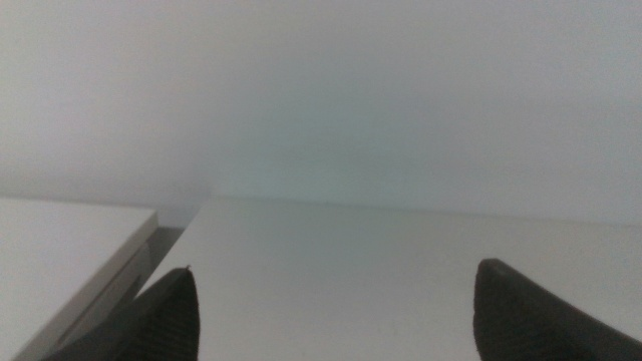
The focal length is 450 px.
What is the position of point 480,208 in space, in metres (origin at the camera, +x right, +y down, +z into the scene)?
(0.226, 0.037, 0.665)

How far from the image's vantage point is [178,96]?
0.62 meters

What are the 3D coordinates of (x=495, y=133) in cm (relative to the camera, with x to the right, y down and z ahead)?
(22.9, -6.6, 61.6)

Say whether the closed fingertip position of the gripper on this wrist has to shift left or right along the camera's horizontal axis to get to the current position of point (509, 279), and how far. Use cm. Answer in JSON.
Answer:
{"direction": "right", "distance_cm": 3.7}

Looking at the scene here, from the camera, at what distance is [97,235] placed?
559 mm

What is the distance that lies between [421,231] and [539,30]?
0.29 meters

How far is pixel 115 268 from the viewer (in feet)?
1.70

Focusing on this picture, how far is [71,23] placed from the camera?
0.59 meters

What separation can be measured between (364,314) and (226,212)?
0.915ft

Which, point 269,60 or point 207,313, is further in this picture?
point 269,60

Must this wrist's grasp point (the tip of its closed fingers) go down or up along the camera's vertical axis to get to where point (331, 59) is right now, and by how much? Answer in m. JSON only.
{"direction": "up", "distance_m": 0.189}

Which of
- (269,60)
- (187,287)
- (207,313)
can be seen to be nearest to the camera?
(187,287)

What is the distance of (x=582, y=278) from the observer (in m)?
0.52

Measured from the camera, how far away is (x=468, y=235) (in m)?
0.61

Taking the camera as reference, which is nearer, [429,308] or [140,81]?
[429,308]

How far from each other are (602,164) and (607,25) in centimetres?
18.5

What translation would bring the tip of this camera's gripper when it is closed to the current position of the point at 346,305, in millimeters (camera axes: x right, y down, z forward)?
(17, 93, 333)

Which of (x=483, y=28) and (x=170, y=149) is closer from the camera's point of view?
(x=483, y=28)

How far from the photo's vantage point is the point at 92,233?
56.2 cm

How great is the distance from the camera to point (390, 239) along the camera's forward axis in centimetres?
58.6

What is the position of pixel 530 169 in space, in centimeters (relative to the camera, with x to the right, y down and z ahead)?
(28.4, -1.8, 63.3)

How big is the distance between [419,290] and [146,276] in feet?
1.16

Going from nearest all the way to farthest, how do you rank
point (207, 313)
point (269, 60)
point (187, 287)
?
1. point (187, 287)
2. point (207, 313)
3. point (269, 60)

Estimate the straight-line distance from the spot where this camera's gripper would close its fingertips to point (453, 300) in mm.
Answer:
381

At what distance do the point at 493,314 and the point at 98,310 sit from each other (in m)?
0.48

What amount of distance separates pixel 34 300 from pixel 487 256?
0.49 m

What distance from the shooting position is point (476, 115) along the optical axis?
60.8cm
